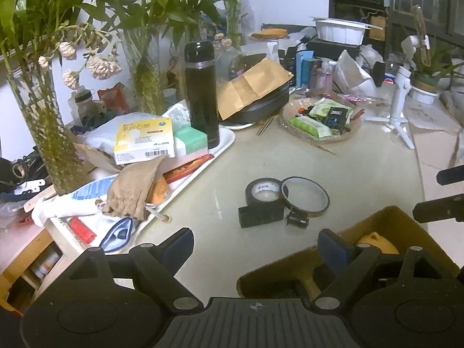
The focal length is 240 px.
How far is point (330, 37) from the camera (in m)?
0.839
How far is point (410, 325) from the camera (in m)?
0.044
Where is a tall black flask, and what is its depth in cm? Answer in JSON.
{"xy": [201, 91], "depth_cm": 46.7}
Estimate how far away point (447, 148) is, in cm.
110.3
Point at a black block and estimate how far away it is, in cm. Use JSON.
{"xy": [259, 216], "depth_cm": 36.1}
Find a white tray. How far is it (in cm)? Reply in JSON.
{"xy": [226, 143], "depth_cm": 54.2}
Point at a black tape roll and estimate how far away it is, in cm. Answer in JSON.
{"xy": [262, 193], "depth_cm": 43.1}
